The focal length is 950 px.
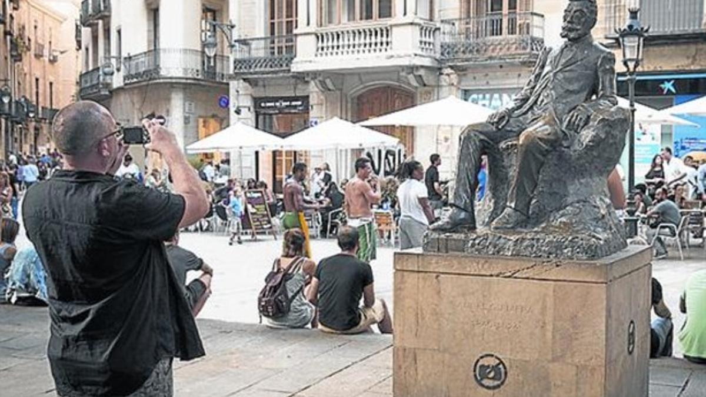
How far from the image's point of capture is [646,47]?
21.2 metres

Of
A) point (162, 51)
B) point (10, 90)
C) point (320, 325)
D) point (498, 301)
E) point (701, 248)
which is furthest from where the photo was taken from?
point (10, 90)

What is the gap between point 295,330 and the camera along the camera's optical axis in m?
7.75

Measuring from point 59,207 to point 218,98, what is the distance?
2859 cm

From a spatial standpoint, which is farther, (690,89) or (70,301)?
(690,89)

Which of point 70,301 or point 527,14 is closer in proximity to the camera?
point 70,301

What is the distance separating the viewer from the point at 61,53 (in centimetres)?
6600

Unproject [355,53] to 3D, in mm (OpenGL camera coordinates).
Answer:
(52, 3643, -23906)

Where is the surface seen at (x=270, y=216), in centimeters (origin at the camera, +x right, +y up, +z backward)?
(-158, -35, -1817)

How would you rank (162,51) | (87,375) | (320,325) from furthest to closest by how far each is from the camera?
(162,51) → (320,325) → (87,375)

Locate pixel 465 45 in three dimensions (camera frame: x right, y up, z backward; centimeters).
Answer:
(272, 369, -2291)

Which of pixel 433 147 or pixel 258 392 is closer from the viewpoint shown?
pixel 258 392

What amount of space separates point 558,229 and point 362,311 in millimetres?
2773

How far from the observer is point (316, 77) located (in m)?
25.1

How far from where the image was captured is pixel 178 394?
5.94 metres

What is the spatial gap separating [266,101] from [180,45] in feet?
15.6

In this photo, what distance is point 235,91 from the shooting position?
90.6ft

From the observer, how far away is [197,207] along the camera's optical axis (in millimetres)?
3250

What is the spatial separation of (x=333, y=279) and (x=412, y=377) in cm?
221

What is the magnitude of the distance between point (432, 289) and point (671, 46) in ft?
57.7

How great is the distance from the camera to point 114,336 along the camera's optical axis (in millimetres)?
3217

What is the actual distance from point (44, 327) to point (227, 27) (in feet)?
63.9

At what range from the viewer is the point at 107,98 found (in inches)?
1446
